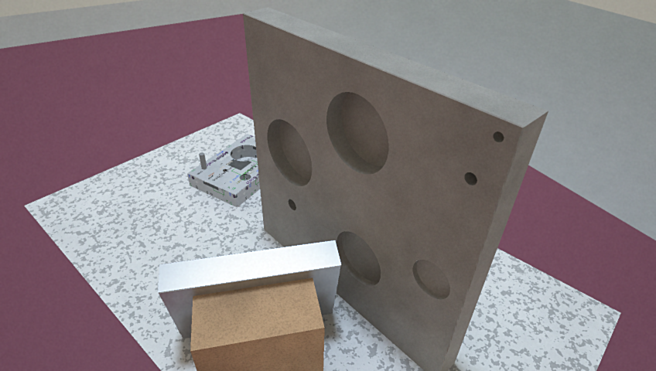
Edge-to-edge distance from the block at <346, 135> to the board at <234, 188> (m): 0.046 m
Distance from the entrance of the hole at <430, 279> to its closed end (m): 0.004 m
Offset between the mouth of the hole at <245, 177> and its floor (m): 0.006 m
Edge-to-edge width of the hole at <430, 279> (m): 0.028 m
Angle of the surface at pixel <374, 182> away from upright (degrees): 0 deg
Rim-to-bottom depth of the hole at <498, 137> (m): 0.004 m
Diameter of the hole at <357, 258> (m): 0.045 m
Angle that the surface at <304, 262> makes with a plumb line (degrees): 77 deg
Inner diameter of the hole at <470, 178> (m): 0.007 m
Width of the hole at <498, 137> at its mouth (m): 0.005 m
